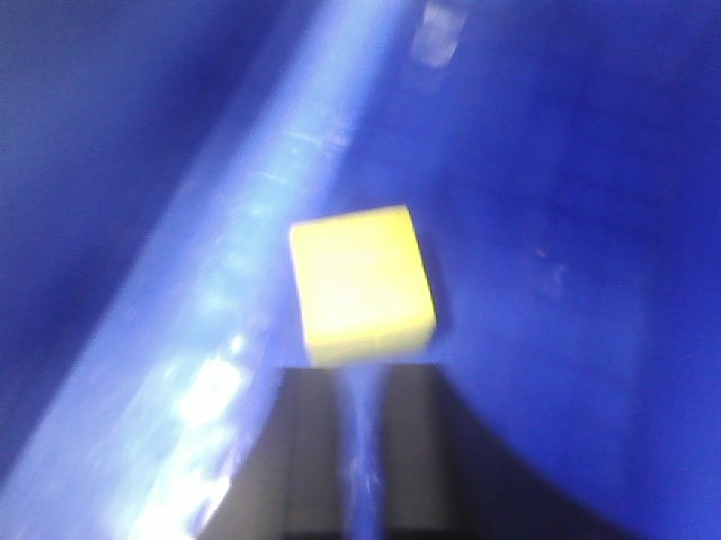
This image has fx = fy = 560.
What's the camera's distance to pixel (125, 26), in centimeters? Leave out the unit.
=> 29.3
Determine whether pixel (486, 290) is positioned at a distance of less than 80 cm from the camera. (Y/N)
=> Y.
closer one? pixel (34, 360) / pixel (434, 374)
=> pixel (434, 374)
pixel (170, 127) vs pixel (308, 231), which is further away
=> pixel (170, 127)
